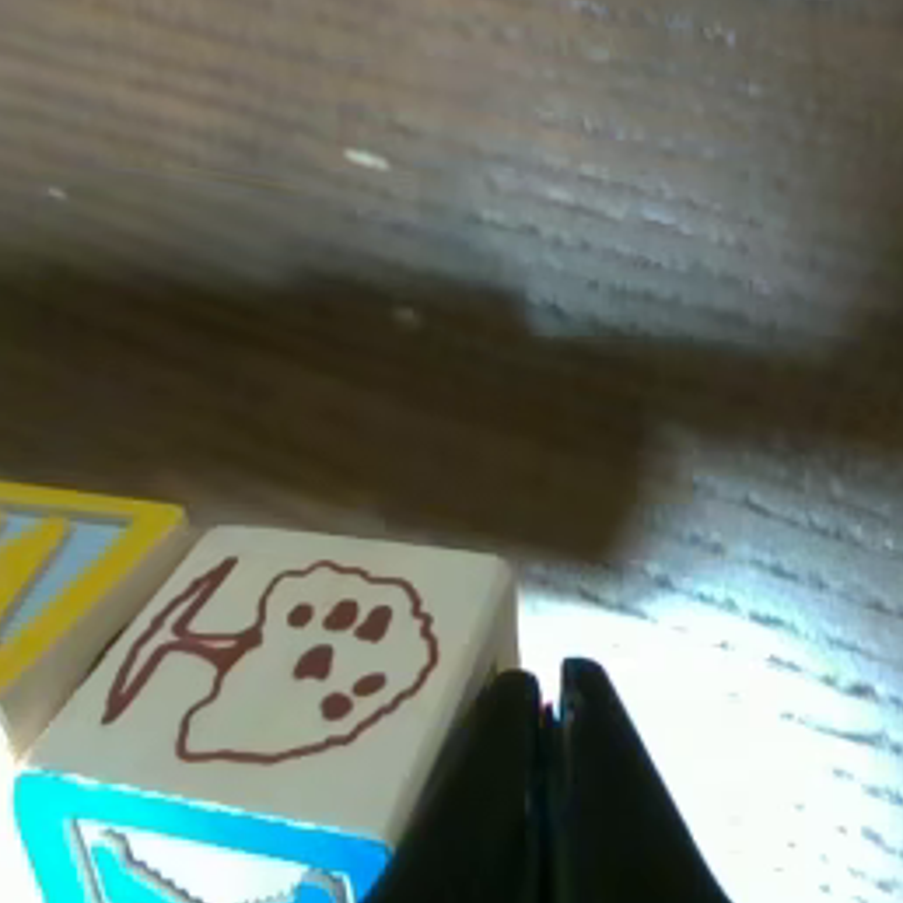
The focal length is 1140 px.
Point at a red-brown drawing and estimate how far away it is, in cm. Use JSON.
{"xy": [334, 652], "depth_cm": 9.3}
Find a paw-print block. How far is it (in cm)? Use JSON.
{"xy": [225, 771], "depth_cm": 8.3}
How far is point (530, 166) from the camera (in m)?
0.120
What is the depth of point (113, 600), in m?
0.099
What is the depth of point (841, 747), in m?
0.120
